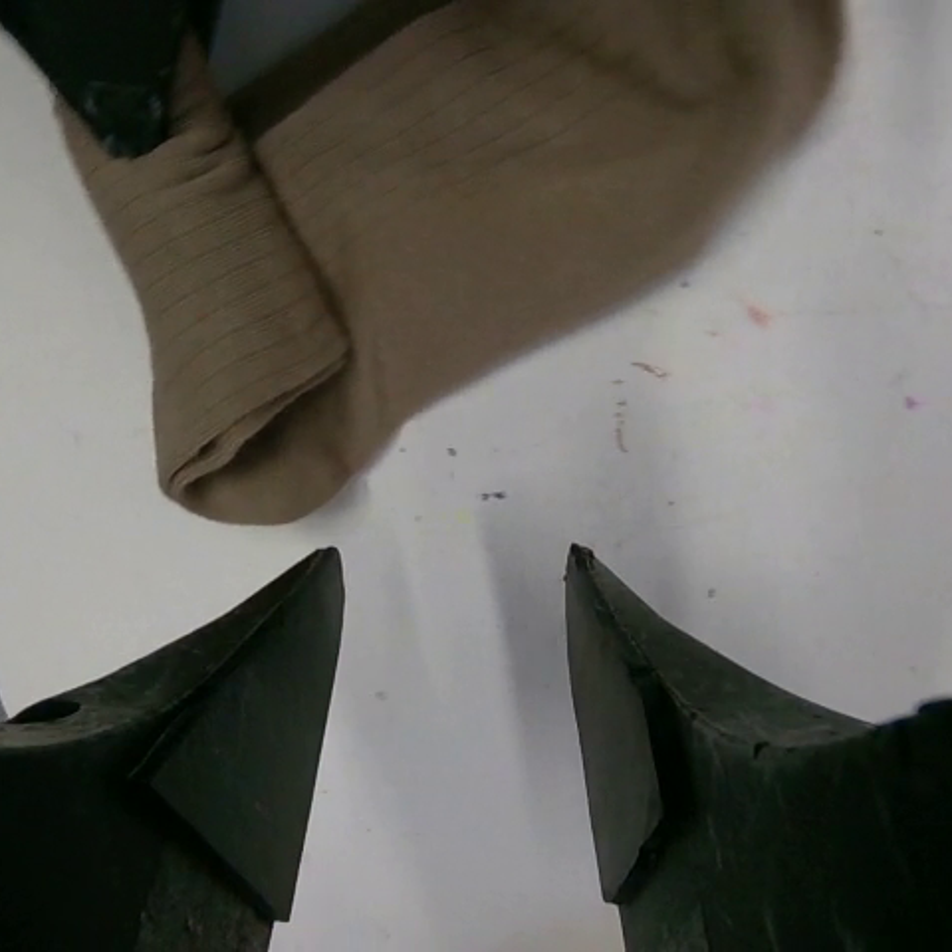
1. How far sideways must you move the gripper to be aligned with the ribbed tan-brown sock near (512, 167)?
Should be 12 millimetres right.
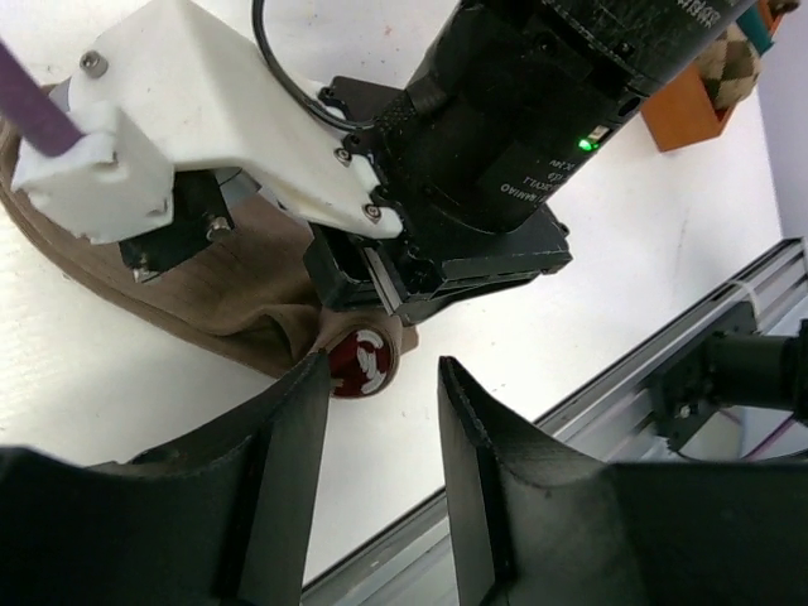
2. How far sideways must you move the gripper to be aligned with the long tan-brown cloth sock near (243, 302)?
Should be 58 millimetres left.
